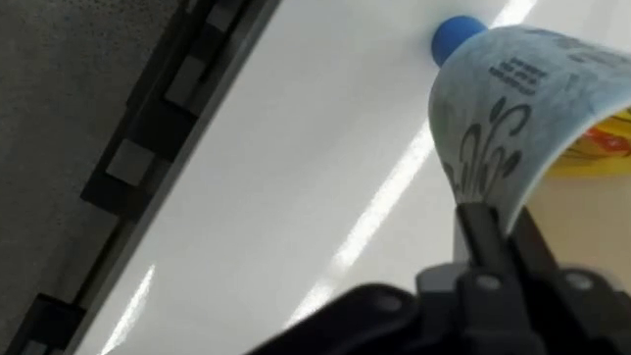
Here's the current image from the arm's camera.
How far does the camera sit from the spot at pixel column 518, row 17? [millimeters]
343 mm.
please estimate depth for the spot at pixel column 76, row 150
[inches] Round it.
50 in.
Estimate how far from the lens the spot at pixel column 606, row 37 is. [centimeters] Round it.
35 cm.
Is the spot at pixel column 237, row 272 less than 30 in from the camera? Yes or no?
Yes.
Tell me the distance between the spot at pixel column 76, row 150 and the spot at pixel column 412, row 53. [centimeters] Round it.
103 cm.
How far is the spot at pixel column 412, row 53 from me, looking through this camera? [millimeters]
348 mm.
